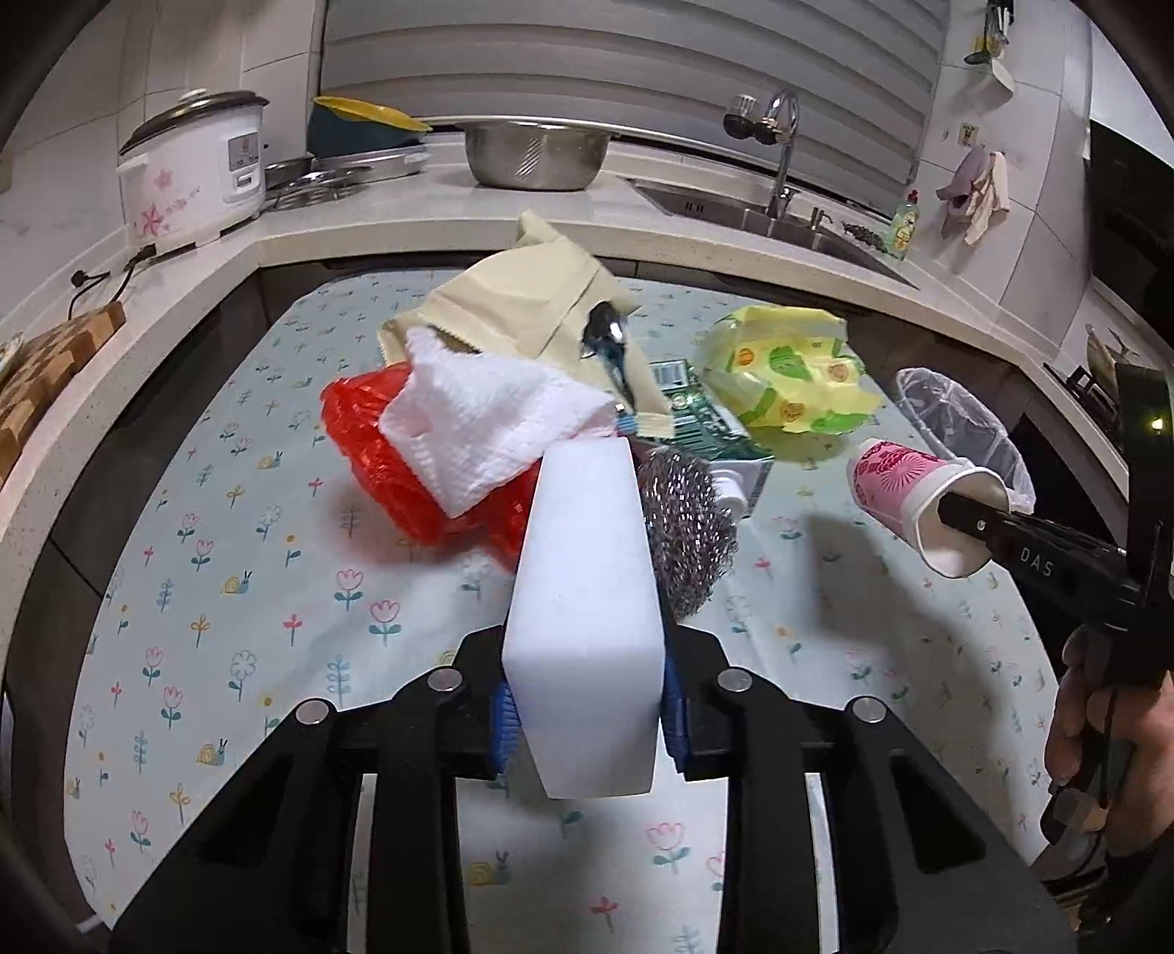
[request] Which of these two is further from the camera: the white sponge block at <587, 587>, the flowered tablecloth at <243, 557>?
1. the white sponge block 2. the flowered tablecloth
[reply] 2
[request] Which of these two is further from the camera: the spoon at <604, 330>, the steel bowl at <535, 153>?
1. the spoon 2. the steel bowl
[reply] 2
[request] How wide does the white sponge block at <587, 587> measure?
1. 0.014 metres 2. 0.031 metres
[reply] 2
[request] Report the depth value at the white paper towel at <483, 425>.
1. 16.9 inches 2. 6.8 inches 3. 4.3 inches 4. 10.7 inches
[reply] 2
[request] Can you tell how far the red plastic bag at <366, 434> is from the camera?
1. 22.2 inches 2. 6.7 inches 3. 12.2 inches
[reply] 2
